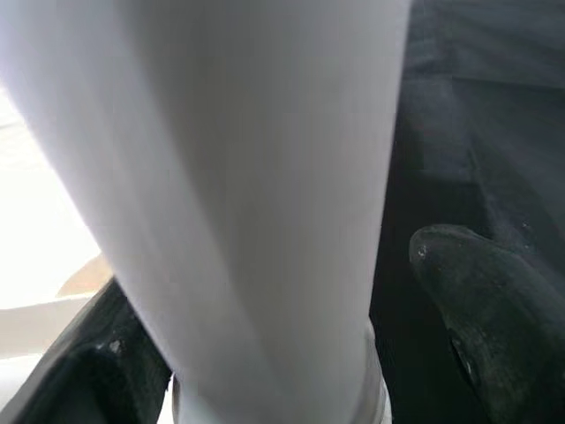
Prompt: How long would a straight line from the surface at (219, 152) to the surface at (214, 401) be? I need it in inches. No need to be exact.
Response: I get 2 in.

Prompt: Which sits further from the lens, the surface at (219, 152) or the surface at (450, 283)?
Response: That's the surface at (450, 283).

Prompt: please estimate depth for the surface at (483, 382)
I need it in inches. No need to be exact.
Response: Roughly 3 in from the viewpoint.

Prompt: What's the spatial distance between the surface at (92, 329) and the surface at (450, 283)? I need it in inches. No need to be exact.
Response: approx 3 in

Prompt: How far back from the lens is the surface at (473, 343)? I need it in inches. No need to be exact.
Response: It's 3 in away.

